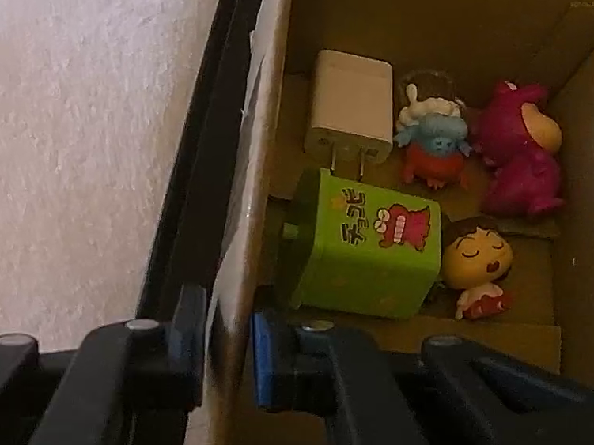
<question>Leave the rightmost of the two items and take the other. Which one gets taken, the green toy block at pixel 357,247 or the pink figurine?</question>
<answer>the green toy block</answer>
<question>If this photo were cropped to just its left half, would most of the pink figurine survive the crop?</question>
<answer>no</answer>
